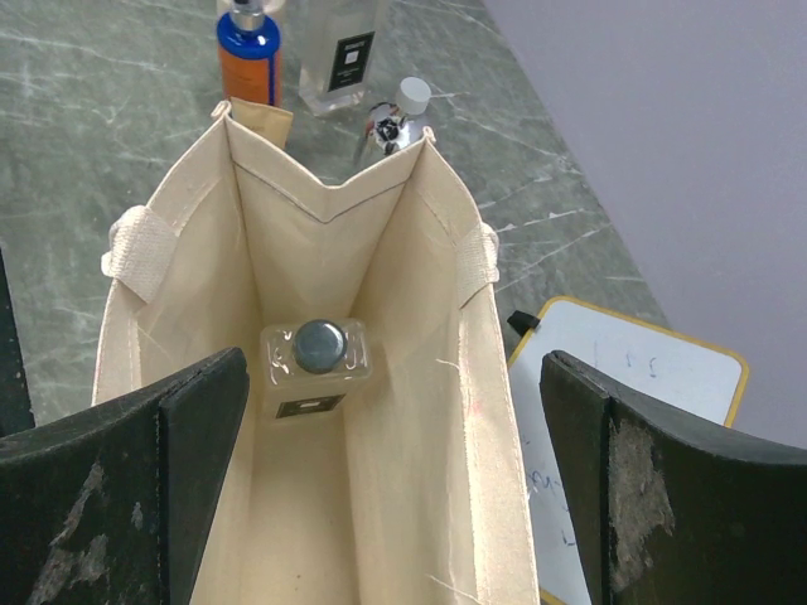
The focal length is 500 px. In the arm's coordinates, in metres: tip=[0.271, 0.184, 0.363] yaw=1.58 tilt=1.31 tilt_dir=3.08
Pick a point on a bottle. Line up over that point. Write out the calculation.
Bottle: at (250, 57)
Where the gripper would land: (303, 463)
Error right in the image ≈ -0.090 m
Error up in the image ≈ 0.325 m
Image right, in the arm's axes = (cos(yaw), sin(yaw)) = (cos(1.58), sin(1.58)) = (-0.009, 1.000)
Image up, in the arm's axes = (-sin(yaw), cos(yaw)) = (-1.000, -0.009)
Move = error right · image right + error up · image up = -0.090 · (-0.009, 1.000) + 0.325 · (-1.000, -0.009) = (-0.324, -0.093) m
New position = tip + move = (0.271, 0.184) + (-0.324, -0.093) = (-0.053, 0.091) m
Distance to move = √((-0.324)² + (-0.093)²) = 0.337 m
Lined up to begin with (within 0.02 m)? 0.337 ≥ 0.02, so no
